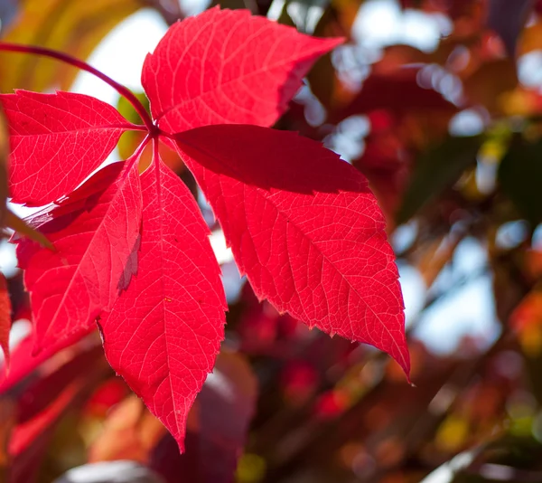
Measured from the camera, the red leaflet at (168, 305) is twenty-seven centimetres away.
Measured from the camera, pixel (196, 54) is twenty-seven centimetres away.
A straight line from the red leaflet at (168, 305) to pixel (196, 54) would be seven centimetres long.
From where the picture was taken, pixel (101, 250) is about twenty-six centimetres away.
The estimated distance from pixel (182, 237) to pixel (60, 248) is four centimetres.
The picture puts pixel (182, 237) at a depth of twenty-seven centimetres.
